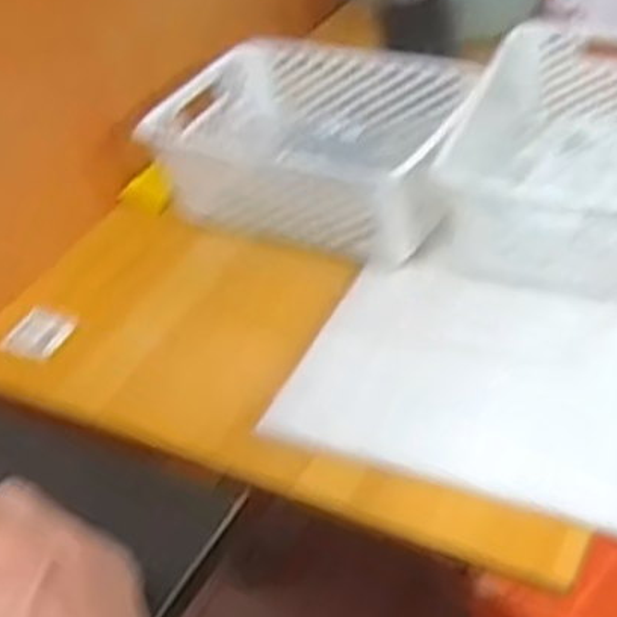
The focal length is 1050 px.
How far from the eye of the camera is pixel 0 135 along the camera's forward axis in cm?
98.9

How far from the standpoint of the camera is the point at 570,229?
2.981ft

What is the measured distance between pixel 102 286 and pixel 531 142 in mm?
463

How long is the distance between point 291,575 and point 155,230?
14.35 inches

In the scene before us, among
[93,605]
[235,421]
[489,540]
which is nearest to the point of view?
[93,605]

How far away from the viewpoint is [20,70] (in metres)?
1.00

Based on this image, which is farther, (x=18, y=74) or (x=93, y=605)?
(x=18, y=74)

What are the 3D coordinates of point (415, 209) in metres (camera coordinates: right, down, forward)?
(0.098, -0.091, 0.956)

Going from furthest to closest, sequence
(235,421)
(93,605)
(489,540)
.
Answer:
(235,421)
(489,540)
(93,605)

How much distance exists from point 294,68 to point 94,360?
1.252 feet

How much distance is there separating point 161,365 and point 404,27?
480 millimetres

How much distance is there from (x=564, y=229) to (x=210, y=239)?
0.34m

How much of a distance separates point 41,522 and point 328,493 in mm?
400

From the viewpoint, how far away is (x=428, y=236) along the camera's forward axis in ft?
3.20

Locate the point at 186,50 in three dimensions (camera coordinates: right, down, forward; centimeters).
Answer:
(-14.6, -30.9, 124.4)

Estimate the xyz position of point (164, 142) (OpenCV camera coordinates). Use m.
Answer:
(-0.147, -0.169, 1.070)

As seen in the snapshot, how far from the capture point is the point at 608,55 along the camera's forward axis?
1.05 meters

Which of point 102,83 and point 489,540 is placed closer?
point 489,540

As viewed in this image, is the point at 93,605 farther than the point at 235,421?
No

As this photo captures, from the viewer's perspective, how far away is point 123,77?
1.16 m

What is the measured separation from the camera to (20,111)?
100.9cm

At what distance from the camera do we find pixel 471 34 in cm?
117.6

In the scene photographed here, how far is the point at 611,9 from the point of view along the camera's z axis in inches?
49.51
